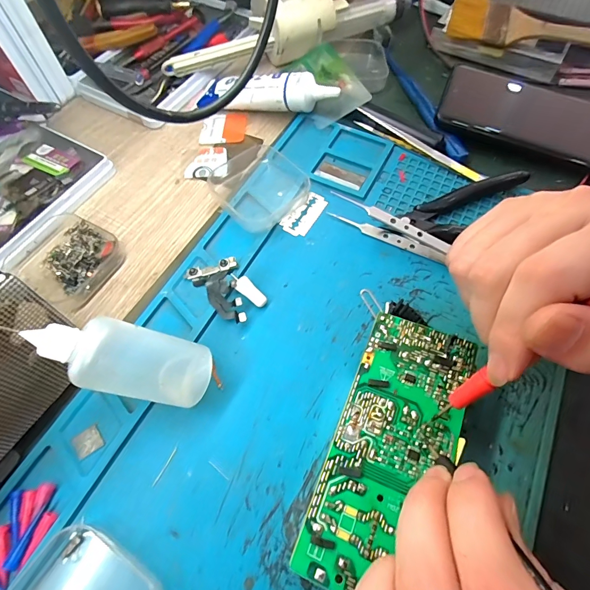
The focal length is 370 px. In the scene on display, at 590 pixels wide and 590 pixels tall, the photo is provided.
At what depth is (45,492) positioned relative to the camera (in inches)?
7.48

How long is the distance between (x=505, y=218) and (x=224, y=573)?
214 millimetres

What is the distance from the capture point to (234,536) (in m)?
0.185

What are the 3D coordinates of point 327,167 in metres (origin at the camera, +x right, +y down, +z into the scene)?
(0.027, -0.106, 0.305)

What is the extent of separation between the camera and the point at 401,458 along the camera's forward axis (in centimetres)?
17.8

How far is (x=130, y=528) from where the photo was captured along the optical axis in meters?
0.186

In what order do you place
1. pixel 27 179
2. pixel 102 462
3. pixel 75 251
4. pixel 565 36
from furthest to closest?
pixel 565 36
pixel 27 179
pixel 75 251
pixel 102 462

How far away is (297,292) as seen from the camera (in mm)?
249

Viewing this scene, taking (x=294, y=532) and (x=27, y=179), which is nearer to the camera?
(x=294, y=532)

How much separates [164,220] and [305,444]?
0.193 metres

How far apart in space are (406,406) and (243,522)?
102 mm

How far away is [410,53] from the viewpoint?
0.383 m

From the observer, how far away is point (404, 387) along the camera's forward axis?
194mm

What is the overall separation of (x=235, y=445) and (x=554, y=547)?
0.557ft

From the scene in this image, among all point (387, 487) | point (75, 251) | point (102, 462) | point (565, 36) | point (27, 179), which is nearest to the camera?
point (387, 487)

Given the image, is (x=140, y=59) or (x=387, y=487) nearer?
(x=387, y=487)

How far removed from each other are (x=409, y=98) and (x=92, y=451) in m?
0.378

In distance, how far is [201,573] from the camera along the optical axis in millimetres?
177

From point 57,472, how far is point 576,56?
1.823ft

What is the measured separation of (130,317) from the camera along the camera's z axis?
24.9 centimetres

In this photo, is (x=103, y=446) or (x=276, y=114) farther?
(x=276, y=114)

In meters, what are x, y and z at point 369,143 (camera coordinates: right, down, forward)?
(0.064, -0.130, 0.315)

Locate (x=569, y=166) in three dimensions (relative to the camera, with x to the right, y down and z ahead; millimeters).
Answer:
(220, -103, 295)
